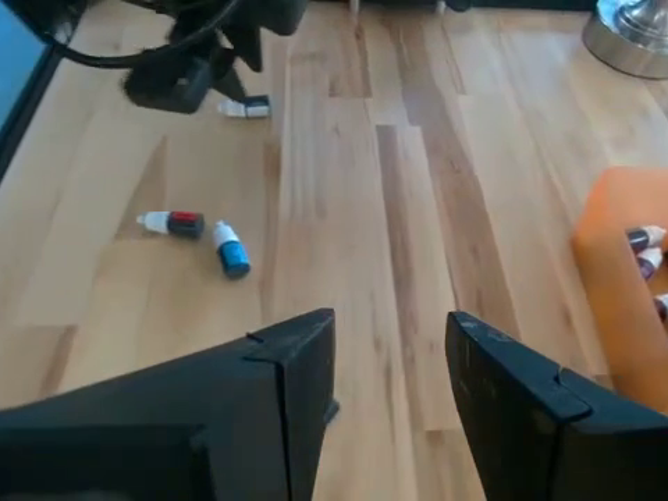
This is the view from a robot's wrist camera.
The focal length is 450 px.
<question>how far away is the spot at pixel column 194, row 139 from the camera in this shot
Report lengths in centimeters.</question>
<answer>41.4cm</answer>
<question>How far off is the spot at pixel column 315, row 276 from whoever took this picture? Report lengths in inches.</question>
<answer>13.4in</answer>
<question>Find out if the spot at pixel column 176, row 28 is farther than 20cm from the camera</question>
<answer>Yes</answer>
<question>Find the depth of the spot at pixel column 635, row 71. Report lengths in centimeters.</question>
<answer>49.1cm</answer>
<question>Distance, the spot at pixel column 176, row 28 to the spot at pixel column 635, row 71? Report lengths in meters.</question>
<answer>0.485m</answer>
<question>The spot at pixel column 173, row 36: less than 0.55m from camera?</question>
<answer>Yes</answer>
